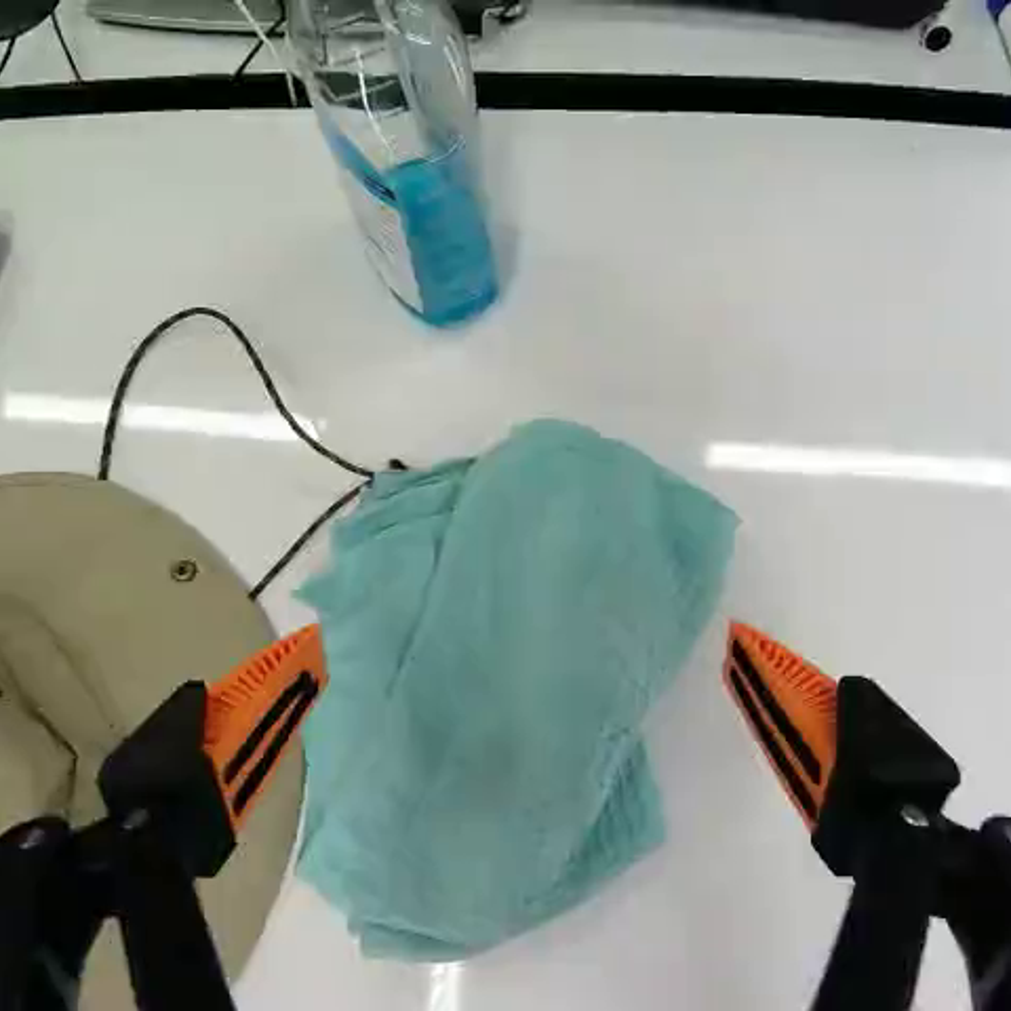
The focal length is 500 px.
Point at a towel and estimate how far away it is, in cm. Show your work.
Pixel: (502, 698)
Endpoints: (420, 958), (552, 420)
Apparent span = √((552 − 420)² + (958 − 420)²) = 554 px
Physical span ≈ 26.1 cm
Distance from the camera = focal length × physical span ÷ apparent span = 500 × 26.1 ÷ 554 = 23.6 cm
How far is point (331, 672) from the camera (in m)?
0.245
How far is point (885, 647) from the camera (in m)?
0.261
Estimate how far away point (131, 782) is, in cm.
10.0
